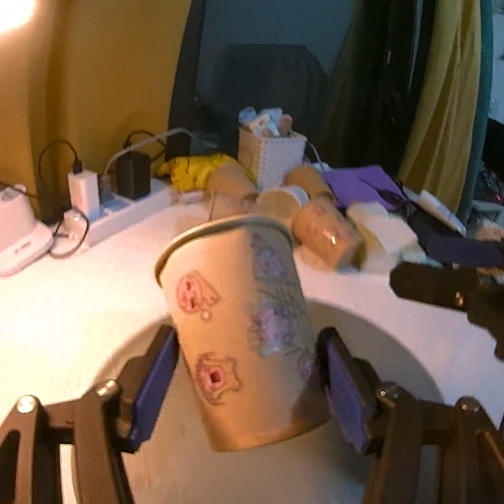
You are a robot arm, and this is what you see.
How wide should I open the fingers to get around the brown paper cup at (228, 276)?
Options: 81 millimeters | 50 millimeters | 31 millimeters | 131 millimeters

50 millimeters

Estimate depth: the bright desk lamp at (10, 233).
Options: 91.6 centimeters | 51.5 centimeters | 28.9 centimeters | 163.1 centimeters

28.9 centimeters

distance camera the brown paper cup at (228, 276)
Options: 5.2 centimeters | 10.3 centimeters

10.3 centimeters

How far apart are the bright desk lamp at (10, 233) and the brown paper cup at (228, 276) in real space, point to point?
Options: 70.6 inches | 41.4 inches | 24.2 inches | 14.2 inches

14.2 inches

